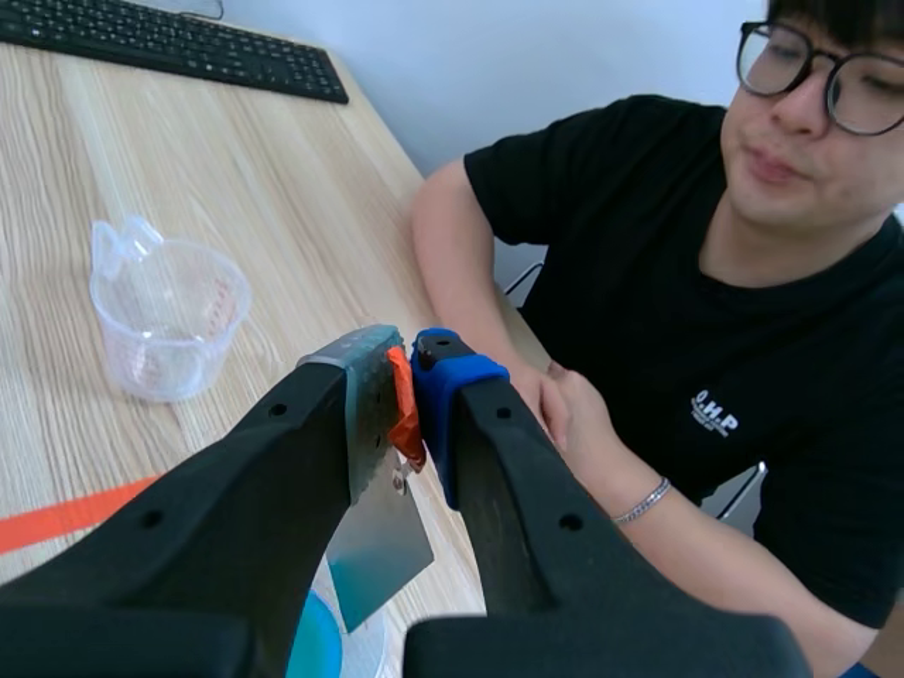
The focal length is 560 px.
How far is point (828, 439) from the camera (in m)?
0.488
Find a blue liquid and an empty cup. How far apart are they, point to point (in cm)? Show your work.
Blue liquid: pixel (314, 643), depth ≈ 31.9 cm
Empty cup: pixel (163, 312), depth ≈ 42.8 cm
Offset across the image ≈ 24.6 cm
Depth offset = 42.8 - 31.9 = 10.9 cm
Distance = √(offset across the image² + depth offset²) = √(24.6² + 10.9²) = 26.9 cm
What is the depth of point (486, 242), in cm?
60.7
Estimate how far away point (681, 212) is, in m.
0.538
